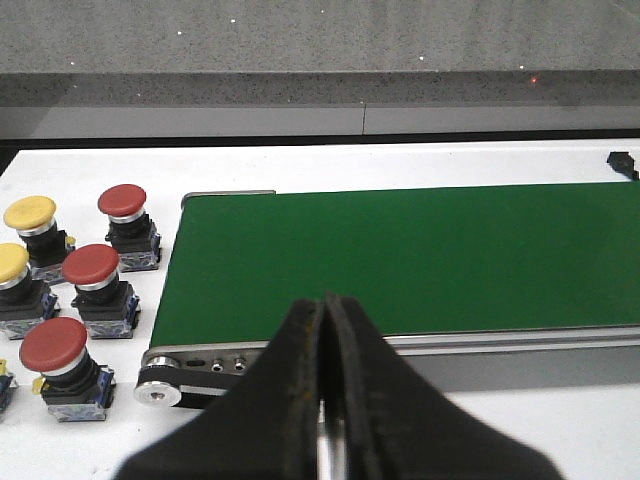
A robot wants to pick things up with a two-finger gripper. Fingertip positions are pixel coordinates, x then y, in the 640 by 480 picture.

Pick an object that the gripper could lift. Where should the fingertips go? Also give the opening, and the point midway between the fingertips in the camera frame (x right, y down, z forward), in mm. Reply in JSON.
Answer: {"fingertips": [[19, 395], [110, 339]], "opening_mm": 60, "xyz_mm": [-166, 96, 322]}

